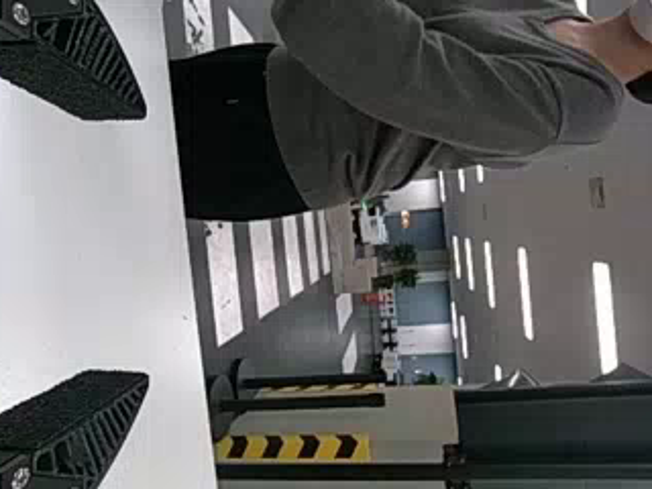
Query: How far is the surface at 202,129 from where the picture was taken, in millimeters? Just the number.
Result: 798
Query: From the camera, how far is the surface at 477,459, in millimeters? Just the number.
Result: 1397
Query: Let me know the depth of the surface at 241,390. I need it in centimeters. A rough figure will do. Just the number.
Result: 265
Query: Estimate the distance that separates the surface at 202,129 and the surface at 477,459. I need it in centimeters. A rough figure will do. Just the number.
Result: 128
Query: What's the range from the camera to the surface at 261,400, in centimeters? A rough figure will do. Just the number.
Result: 225
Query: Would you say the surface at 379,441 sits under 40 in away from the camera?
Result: no
